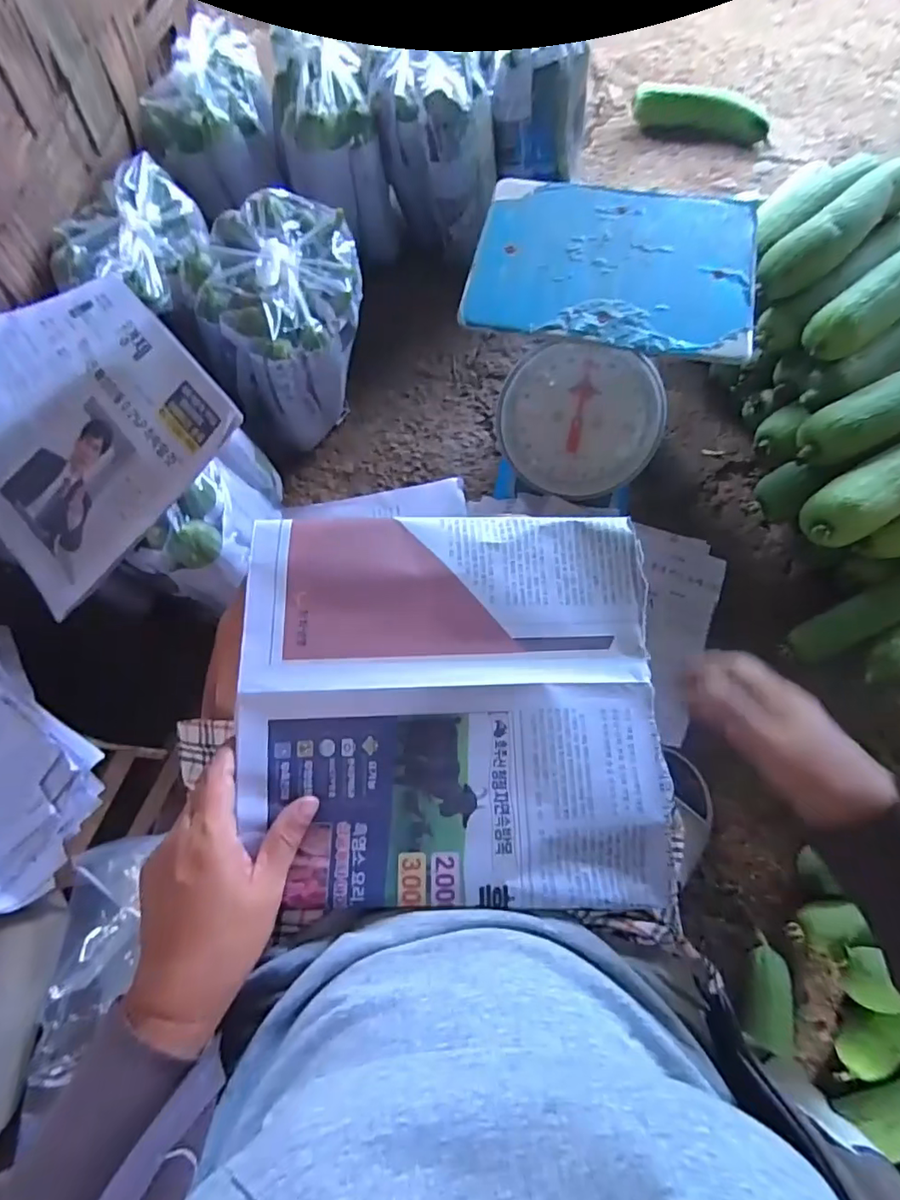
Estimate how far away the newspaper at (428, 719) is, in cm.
36.2
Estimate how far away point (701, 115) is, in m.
1.05
